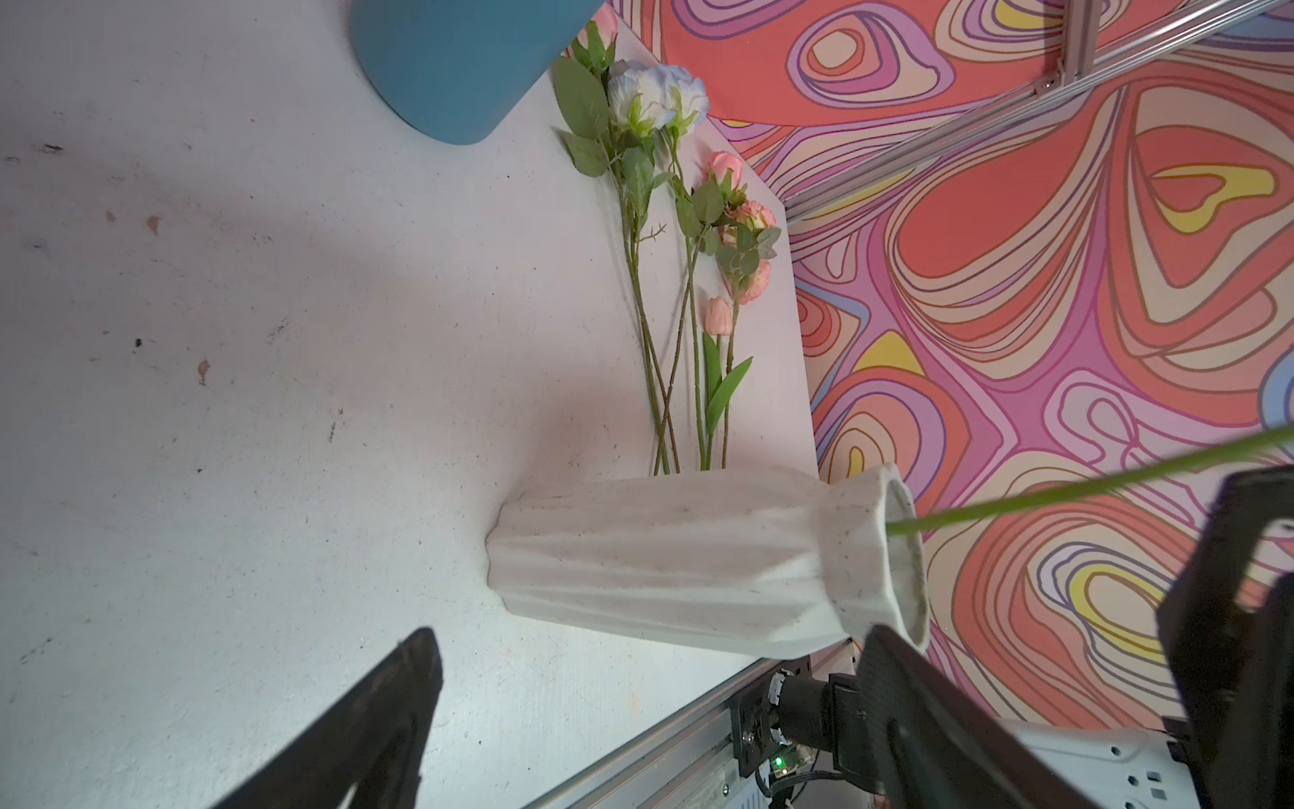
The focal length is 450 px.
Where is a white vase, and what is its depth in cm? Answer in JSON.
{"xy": [734, 560], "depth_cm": 18.2}
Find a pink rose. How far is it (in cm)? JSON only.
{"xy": [725, 161], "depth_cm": 63.4}
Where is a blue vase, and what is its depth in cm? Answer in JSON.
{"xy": [451, 57], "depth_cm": 26.1}
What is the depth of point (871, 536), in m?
0.156
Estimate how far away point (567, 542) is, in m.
0.243
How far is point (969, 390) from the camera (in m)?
0.700
